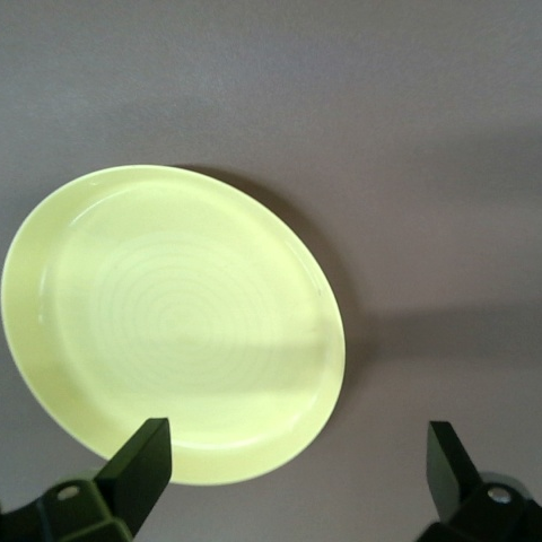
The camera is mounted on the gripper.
Only counting the approach direction, the yellow plate at (160, 296) is forward of the fingertip plane by eight centimetres.
As shown by the wrist cam, the gripper reaches the yellow plate at (160, 296) in aim by moving up.
The side-to-side move that centers the gripper on the yellow plate at (160, 296) is eight centimetres to the left.
